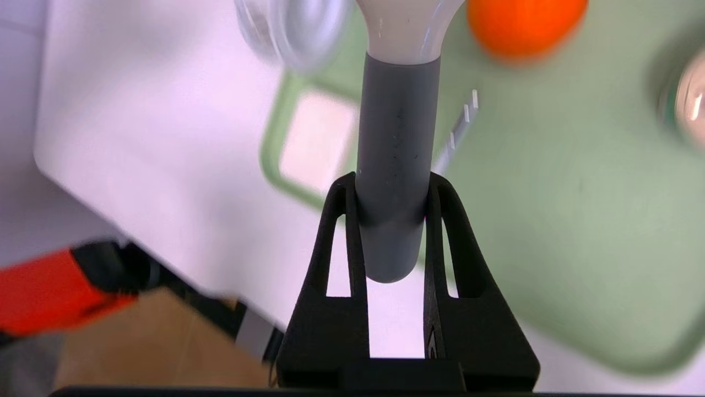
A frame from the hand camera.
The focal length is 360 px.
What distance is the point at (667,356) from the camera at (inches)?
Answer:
The depth is 10.0 inches.
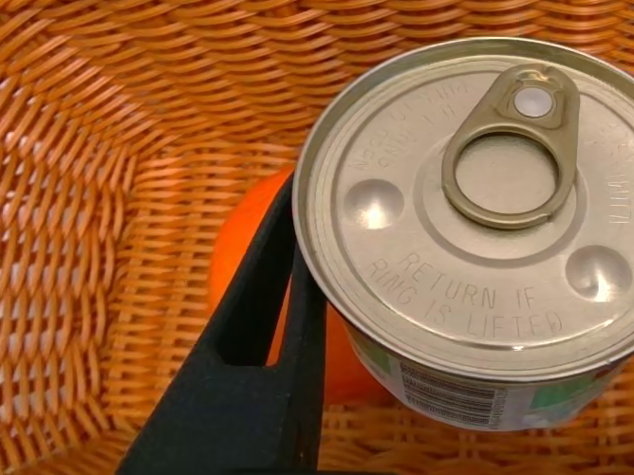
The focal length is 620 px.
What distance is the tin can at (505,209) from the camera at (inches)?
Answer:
The depth is 3.8 inches.
